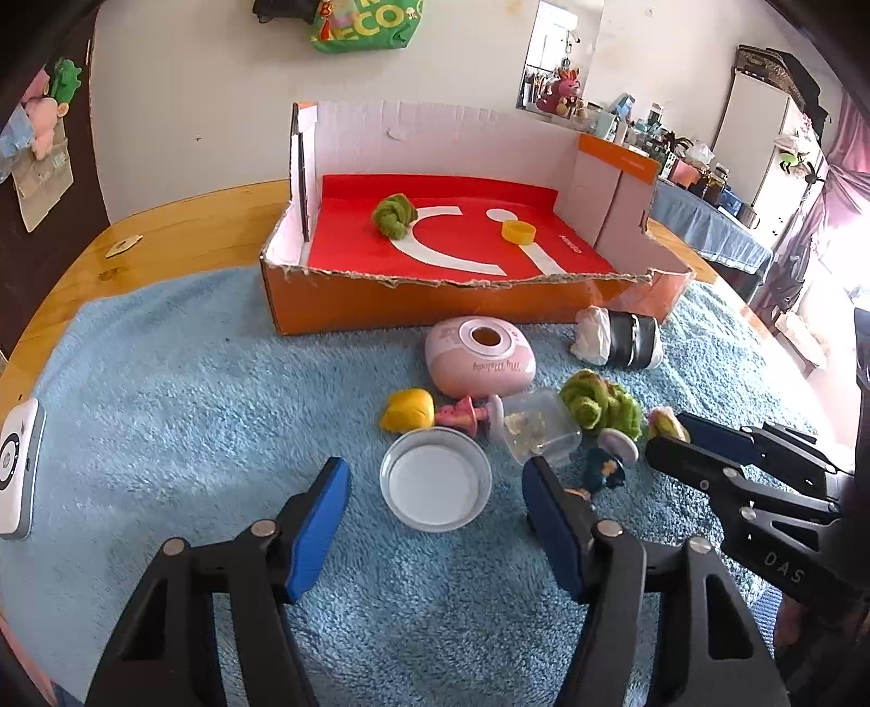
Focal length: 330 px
please estimate depth for the white lid at (435, 492)
(A) 119 mm
(B) 255 mm
(C) 26 mm
(D) 56 mm
Answer: (A)
Now determine: the yellow cap at (517, 231) or the open cardboard box at (435, 310), which is farther from the camera?
(A) the open cardboard box
(B) the yellow cap
Answer: (B)
Check whether the white lid at (435, 492) measures more than 54 mm from side to side.
(A) Yes
(B) No
Answer: (B)
Compare the pink round case at (482, 357) with the wooden tabletop at (180, 229): which one is closer to the camera?
(A) the wooden tabletop
(B) the pink round case
Answer: (B)
will need to grip the pink round case at (482, 357), how wide is it
(A) 33 mm
(B) 51 mm
Answer: (B)
Work out how far the pink small toy at (460, 416) is from the open cardboard box at (435, 310).
(A) 56 mm
(B) 27 mm
(C) 118 mm
(D) 248 mm
Answer: (A)
Is the pink small toy at (460, 416) nearer the camera than the green fluffy ball at (393, 217), or is it the reverse?
(A) the green fluffy ball
(B) the pink small toy
Answer: (B)
